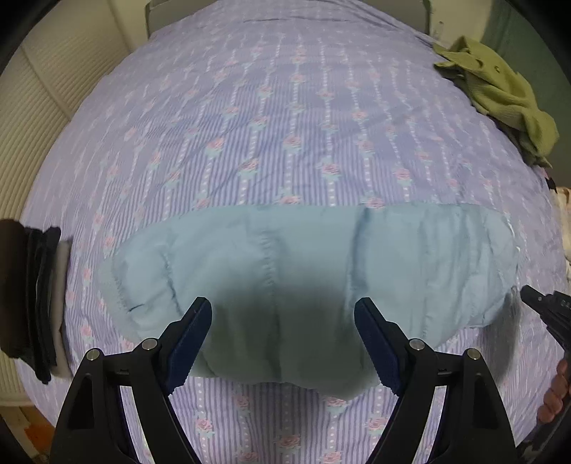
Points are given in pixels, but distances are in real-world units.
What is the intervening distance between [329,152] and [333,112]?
8.9cm

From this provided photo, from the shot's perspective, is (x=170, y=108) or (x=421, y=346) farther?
(x=170, y=108)

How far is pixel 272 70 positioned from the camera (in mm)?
329

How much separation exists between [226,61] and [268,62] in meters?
0.105

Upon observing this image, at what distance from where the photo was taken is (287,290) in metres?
0.144

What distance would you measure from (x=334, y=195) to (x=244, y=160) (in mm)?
119

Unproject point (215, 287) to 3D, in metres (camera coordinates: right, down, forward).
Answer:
(-0.047, 0.030, 0.146)

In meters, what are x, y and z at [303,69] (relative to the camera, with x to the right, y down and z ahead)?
(0.040, -0.342, 0.327)

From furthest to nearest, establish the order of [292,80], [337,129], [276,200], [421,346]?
[292,80]
[337,129]
[276,200]
[421,346]

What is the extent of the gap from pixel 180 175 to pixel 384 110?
34.1 centimetres

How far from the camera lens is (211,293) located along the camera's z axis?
0.146 meters

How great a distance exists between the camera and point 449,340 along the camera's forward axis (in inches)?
7.45

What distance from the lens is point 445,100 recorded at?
323mm

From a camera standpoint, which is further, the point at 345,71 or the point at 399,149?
the point at 345,71

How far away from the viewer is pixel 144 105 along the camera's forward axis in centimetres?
33.2

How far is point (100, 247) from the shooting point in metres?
0.238

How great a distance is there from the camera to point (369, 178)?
25.2 centimetres

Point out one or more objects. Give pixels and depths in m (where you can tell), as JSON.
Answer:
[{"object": "pants", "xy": [314, 271]}, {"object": "green garment", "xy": [500, 96]}, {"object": "bed", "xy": [286, 107], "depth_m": 0.292}]
